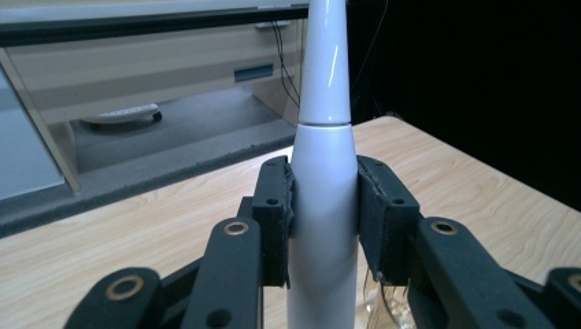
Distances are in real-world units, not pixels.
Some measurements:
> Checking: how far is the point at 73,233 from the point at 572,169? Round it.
Close to 117 cm.
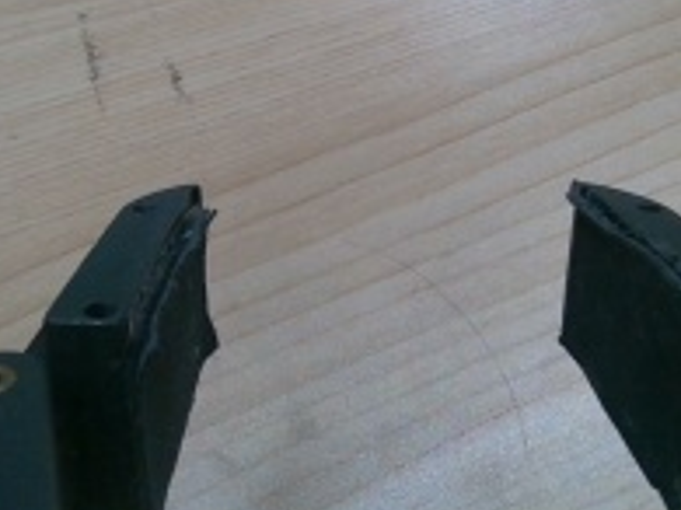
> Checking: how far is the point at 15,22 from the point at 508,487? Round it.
Close to 19 cm.
